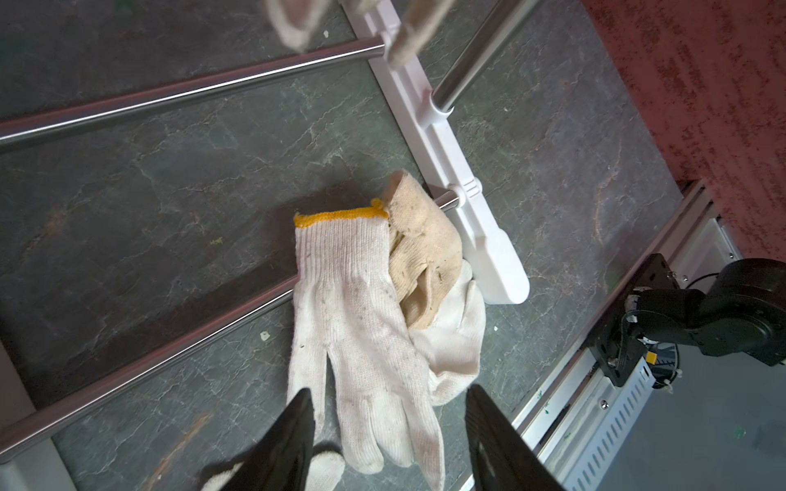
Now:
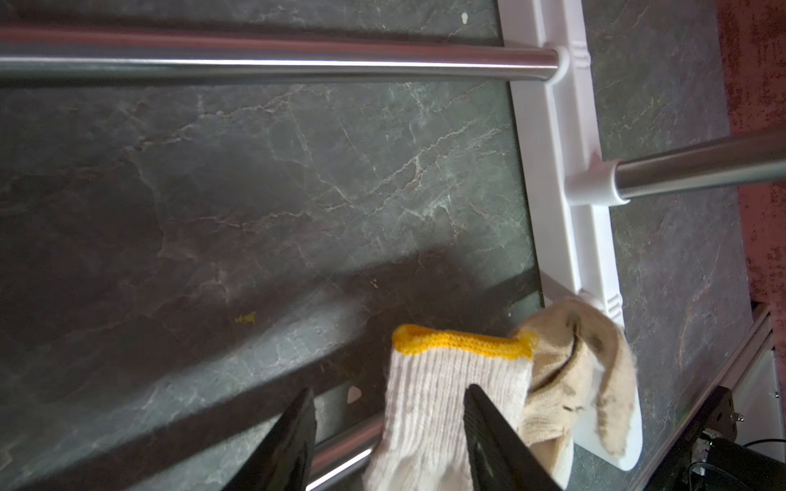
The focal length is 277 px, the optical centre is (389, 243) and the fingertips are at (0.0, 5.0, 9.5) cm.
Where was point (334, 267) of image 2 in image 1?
[267, 204]
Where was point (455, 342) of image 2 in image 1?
[331, 215]
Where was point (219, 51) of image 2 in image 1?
[159, 95]
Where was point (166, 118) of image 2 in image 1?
[150, 140]
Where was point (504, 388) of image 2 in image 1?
[368, 235]
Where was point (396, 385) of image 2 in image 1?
[299, 245]
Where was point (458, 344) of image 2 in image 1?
[333, 216]
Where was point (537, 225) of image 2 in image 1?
[415, 153]
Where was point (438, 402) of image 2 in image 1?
[327, 250]
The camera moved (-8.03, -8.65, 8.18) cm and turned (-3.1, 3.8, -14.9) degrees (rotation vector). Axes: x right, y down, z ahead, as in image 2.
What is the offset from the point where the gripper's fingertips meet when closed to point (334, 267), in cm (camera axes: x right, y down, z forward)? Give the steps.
Match in image 1: (267, 204)
Lens distortion: small
Without the rotation = (267, 204) rotated by (3.1, -3.8, 14.9) degrees = (260, 153)
Shift in y = 153 − 267 = -114 px
Pixels from centre = 153 − 243 = -90 px
Depth = (focal length × move down − pixels from centre × move ahead) / shift = (277 × (-8.65) − (-90) × 8.18) / (-114) = (-2396.05 − (-736.2)) / (-114) = -1659.85 / (-114) = 14.6 cm
Right of the camera = (x − centre x) × depth / focal length = (334 − 389) × 14.6 / 277 = -2.9 cm
Down from the camera = (y − centre y) × depth / focal length = (267 − 243) × 14.6 / 277 = 1.3 cm
Offset = (right, down, depth) − fingertips = (-2.9, 1.3, 14.6) − (0.0, 5.0, 9.5) = (-2.9, -3.7, 5.1) cm
Between the fingers? no
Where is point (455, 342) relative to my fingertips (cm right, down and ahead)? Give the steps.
Match in image 1: (331, 215)
Lens distortion: small
Without the rotation = (331, 215) rotated by (3.1, -3.8, 14.9) degrees = (323, 183)
Shift in y = 183 − 342 = -159 px
Pixels from centre = 183 − 243 = -60 px
Depth = (focal length × move down − pixels from centre × move ahead) / shift = (277 × (-8.65) − (-60) × 8.18) / (-159) = (-2396.05 − (-490.8)) / (-159) = -1905.25 / (-159) = 12.0 cm
Right of the camera ≈ 2.9 cm
Down from the camera ≈ 4.0 cm
Offset = (right, down, depth) − fingertips = (2.9, 4.0, 12.0) − (0.0, 5.0, 9.5) = (2.9, -1.0, 2.5) cm
Between the fingers? no
